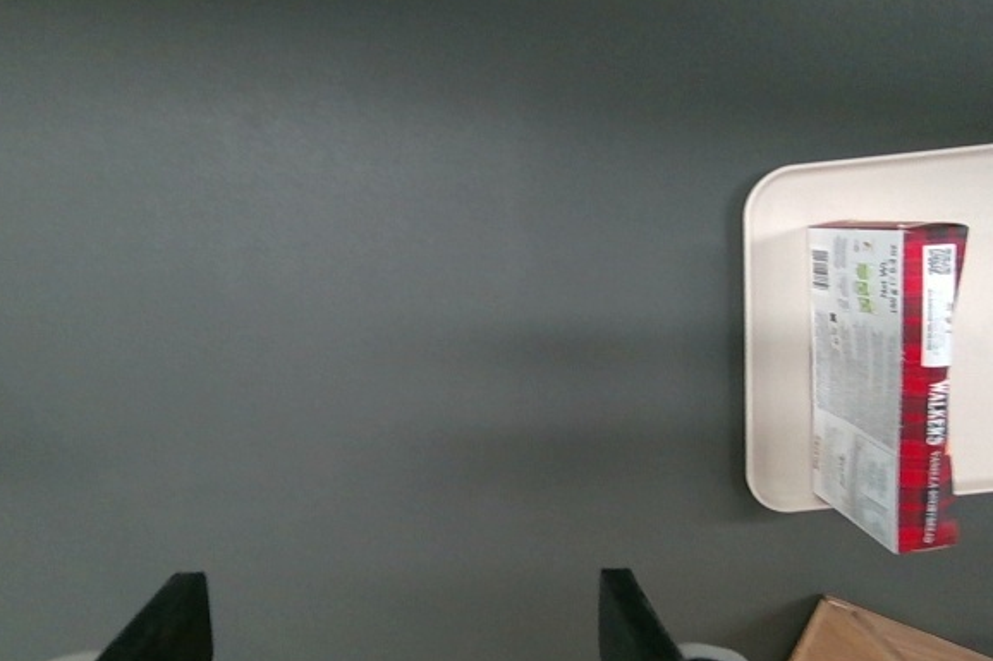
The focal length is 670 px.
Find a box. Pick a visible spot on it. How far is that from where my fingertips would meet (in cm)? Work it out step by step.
Where the fingertips would meet: pixel (398, 574), depth ~ 16.3 cm
Box: pixel (883, 278), depth ~ 41.4 cm
Ahead = object depth - fingertip depth = 41.4 - 16.3 = 25.1 cm
Right of the fingertips ~ 28.4 cm
Down from the fingertips ~ -10.4 cm
Distance = sqrt(ahead**2 + right**2 + down**2) = sqrt(25.1**2 + 28.4**2 + (-10.4)**2) = 39.3 cm
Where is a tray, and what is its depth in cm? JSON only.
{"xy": [945, 184], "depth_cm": 48.1}
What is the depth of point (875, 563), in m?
0.545
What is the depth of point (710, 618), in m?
0.554
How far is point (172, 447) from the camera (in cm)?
52.1
